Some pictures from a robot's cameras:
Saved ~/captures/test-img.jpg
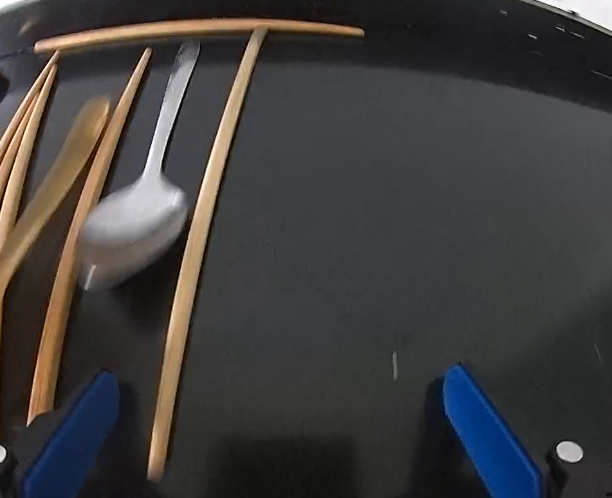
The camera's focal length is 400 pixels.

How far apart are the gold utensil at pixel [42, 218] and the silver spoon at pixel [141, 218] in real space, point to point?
Close to 4.9 cm.
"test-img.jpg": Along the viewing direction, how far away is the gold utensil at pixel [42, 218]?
I'd say 13.7 cm.
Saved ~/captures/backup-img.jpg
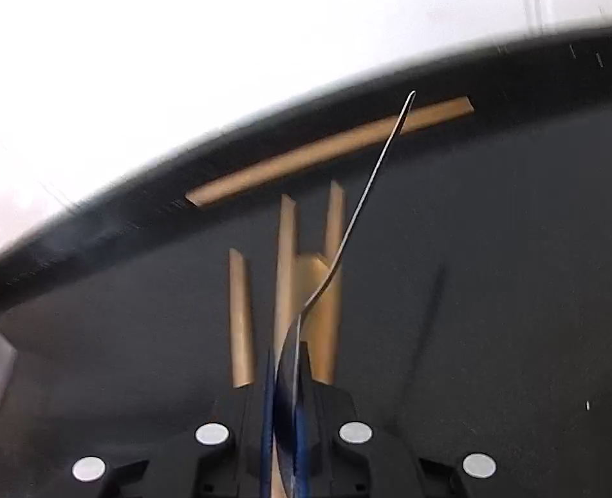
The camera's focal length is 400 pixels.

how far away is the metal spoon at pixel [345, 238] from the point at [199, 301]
The distance is about 11.5 cm.
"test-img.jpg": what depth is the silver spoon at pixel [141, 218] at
I'd say 13.3 cm.
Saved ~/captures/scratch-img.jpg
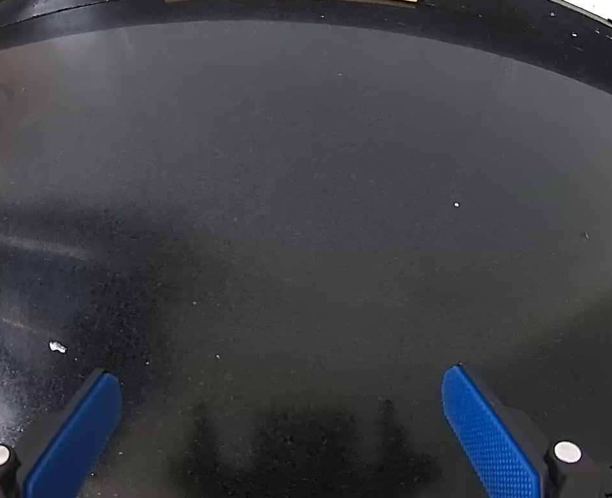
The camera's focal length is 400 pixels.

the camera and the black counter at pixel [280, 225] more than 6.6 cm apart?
yes
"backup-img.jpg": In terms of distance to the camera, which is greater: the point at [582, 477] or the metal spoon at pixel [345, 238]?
The metal spoon at pixel [345, 238] is farther.
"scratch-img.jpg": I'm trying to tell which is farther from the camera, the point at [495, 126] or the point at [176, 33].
The point at [176, 33] lies farther out.
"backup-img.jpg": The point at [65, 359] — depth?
29.8 cm, roughly.
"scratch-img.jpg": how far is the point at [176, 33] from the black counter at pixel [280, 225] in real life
roughly 18.2 cm
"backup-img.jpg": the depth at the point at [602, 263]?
Around 16.3 cm.
